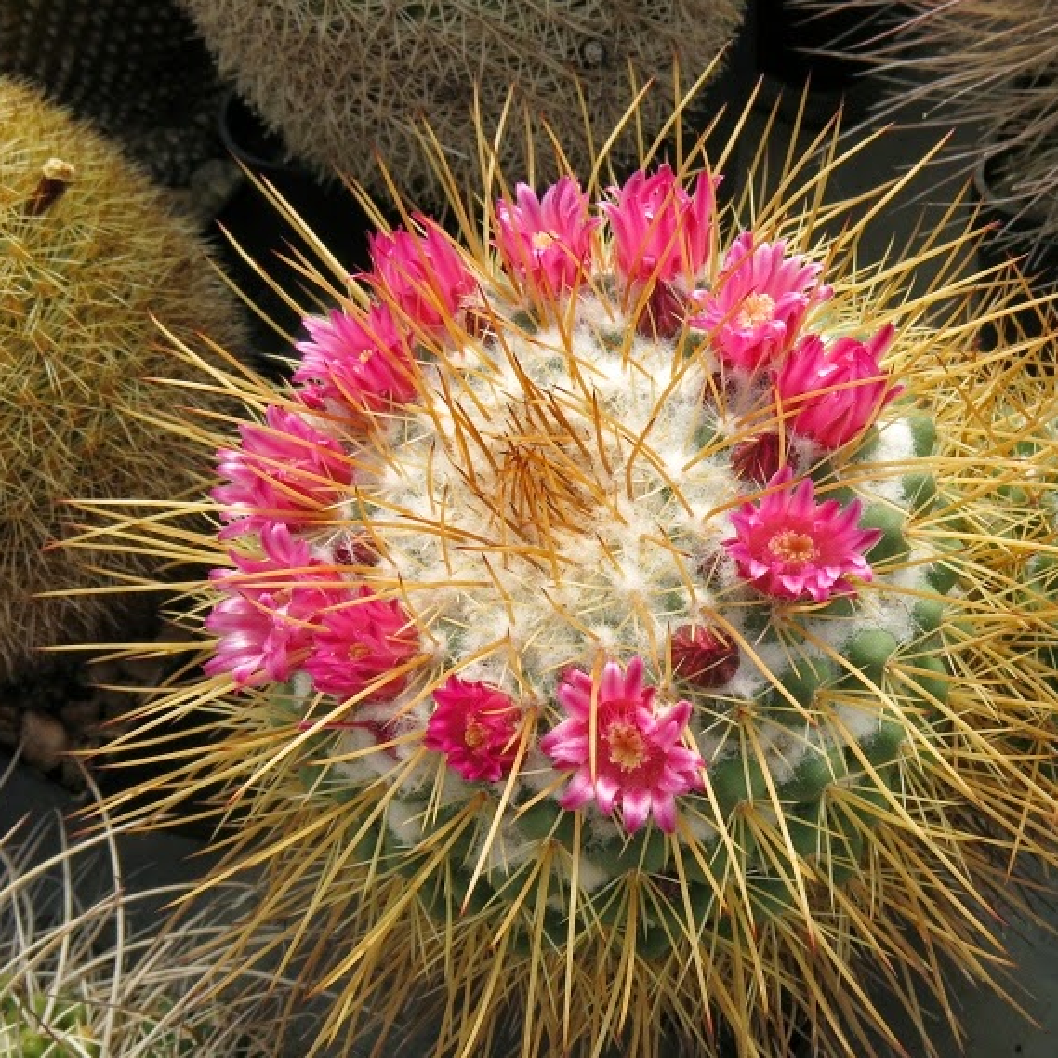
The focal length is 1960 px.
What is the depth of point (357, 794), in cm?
25.6
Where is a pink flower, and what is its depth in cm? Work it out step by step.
Location: (621, 746)
Opposite edges: (569, 670), (675, 828)
Apparent size = √((675 − 569)² + (828 − 670)²) = 190 px
Physical size ≈ 2.2 cm
Distance from the camera = focal length × physical size ÷ apparent size = 1960 × 2.2 ÷ 190 = 22.7 cm
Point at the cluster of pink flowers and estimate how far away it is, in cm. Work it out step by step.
Location: (385, 372)
Opposite edges: (207, 668), (826, 294)
Apparent size = √((826 − 207)² + (668 − 294)²) = 723 px
Physical size ≈ 9.4 cm
Distance from the camera = focal length × physical size ÷ apparent size = 1960 × 9.4 ÷ 723 = 25.5 cm
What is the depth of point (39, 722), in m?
0.40
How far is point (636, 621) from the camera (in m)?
0.24
